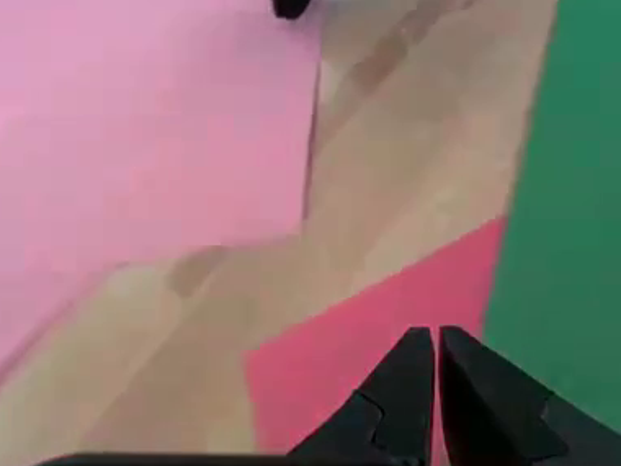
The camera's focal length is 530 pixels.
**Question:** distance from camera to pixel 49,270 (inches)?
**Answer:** 8.6 inches

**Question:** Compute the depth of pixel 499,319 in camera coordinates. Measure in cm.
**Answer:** 13.1 centimetres

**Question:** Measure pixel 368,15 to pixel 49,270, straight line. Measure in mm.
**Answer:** 160 millimetres

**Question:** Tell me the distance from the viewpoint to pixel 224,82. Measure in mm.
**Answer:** 228 millimetres

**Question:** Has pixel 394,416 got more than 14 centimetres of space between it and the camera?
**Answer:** no

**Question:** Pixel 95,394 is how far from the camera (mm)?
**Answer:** 179 millimetres

